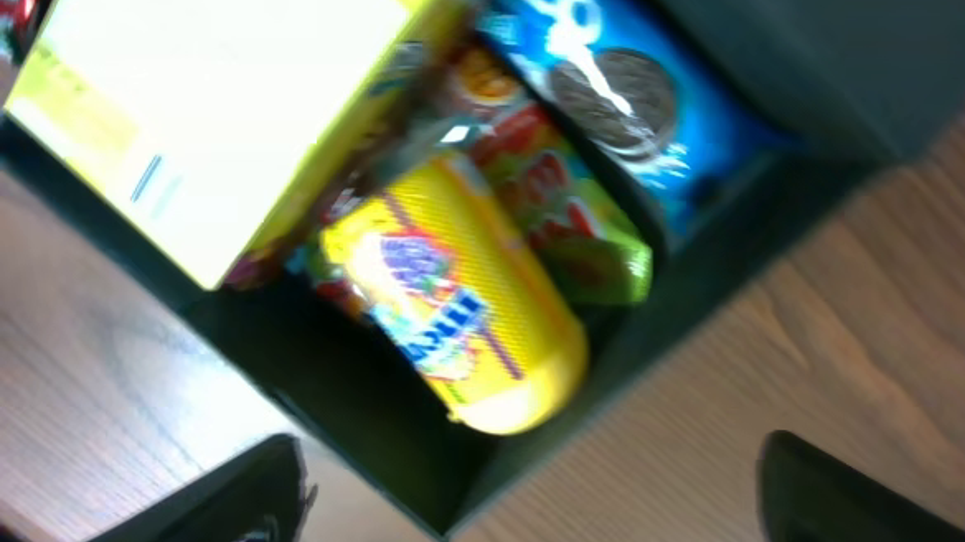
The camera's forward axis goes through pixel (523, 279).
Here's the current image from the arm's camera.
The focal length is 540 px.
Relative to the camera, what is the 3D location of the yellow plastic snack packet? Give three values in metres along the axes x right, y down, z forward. (-0.027, -0.007, 0.162)
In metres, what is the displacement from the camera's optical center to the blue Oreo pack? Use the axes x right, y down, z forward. (0.021, -0.074, 0.168)
